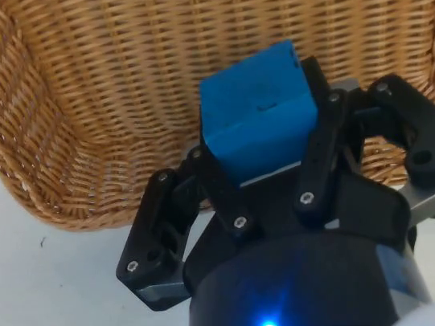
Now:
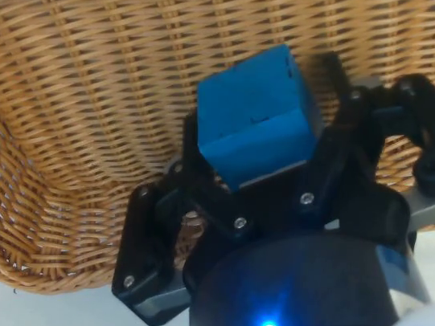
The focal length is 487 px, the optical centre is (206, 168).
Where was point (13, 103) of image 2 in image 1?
[53, 60]
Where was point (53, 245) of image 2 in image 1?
[82, 189]
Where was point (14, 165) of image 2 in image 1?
[51, 116]
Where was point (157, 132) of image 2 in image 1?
[175, 91]
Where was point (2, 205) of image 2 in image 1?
[40, 149]
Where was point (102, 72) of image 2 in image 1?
[130, 33]
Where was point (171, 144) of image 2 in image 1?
[188, 103]
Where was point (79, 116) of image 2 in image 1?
[108, 75]
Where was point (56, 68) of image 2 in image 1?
[91, 29]
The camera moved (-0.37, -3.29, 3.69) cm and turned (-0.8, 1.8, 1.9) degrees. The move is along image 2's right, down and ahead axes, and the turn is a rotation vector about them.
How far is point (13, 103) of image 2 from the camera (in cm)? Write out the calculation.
Match in image 1: (53, 60)
Lens distortion: small
Corrected for the turn = (53, 60) rotated by (0.8, -1.8, -1.9) degrees = (32, 57)
Disparity in y = 57 - 103 = -46 px
Pixels from centre = 57 - 168 = -111 px
Depth = (focal length * move down - pixels from centre * move ahead) / disparity = (487 * (-3.29) - (-111) * 3.69) / (-46) = (-1602.23 - (-409.59)) / (-46) = -1192.64 / (-46) = 25.9 cm
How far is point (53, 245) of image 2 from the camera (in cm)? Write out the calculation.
Match in image 1: (82, 189)
Lens distortion: small
Corrected for the turn = (82, 189) rotated by (0.8, -1.8, -1.9) degrees = (66, 187)
Disparity in y = 187 - 245 = -58 px
Pixels from centre = 187 - 168 = 19 px
Depth = (focal length * move down - pixels from centre * move ahead) / disparity = (487 * (-3.29) - 19 * 3.69) / (-58) = (-1602.23 - 70.11) / (-58) = -1672.34 / (-58) = 28.8 cm
